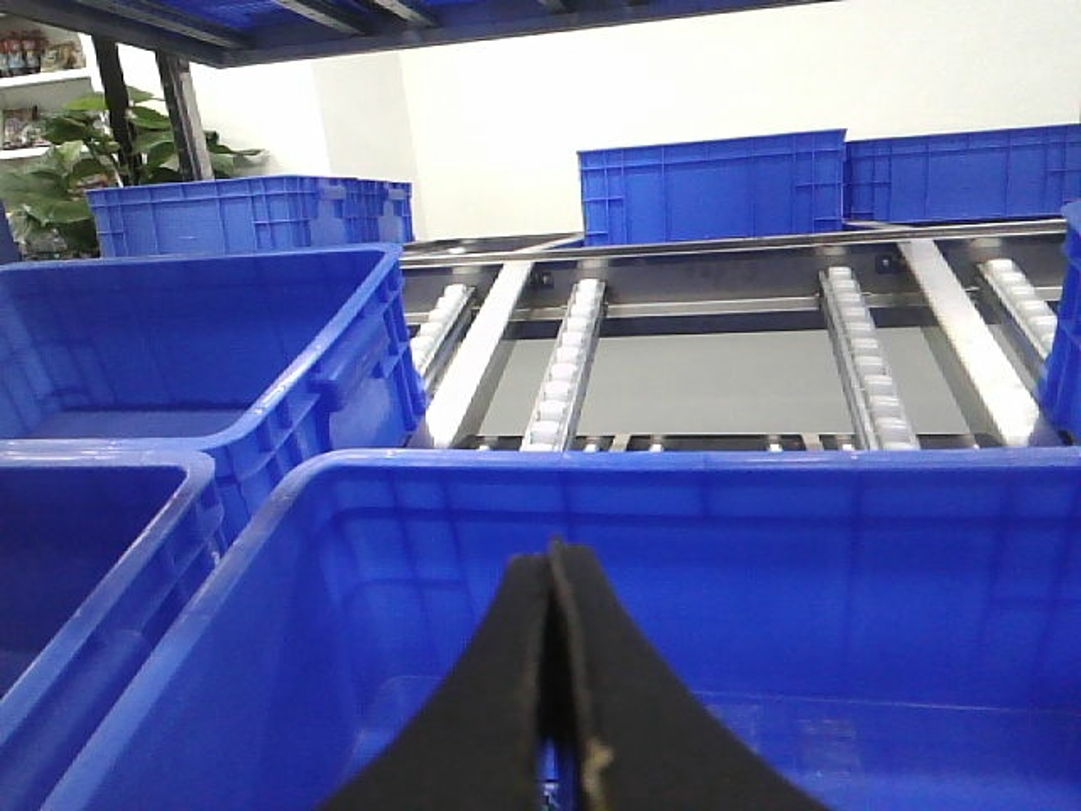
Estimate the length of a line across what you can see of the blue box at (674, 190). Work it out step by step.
Real span ≈ 37.0 cm
Edge pixels: (583, 197), (841, 180)
Span in pixels = √((841 − 583)² + (197 − 180)²) = 259 px
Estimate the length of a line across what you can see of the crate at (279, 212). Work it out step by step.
Real span ≈ 58.7 cm
Edge pixels: (97, 224), (408, 204)
Span in pixels = √((408 − 97)² + (224 − 204)²) = 312 px
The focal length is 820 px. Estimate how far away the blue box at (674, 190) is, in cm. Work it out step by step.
Distance = focal length × real span ÷ span in pixels = 820 × 37.0 ÷ 259 = 117.1 cm
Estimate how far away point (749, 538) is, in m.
0.403
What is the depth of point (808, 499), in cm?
38.5
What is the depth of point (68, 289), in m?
0.776
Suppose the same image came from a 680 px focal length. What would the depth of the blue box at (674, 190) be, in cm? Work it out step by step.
Distance = focal length × real span ÷ span in pixels = 680 × 37.0 ÷ 259 = 97.1 cm
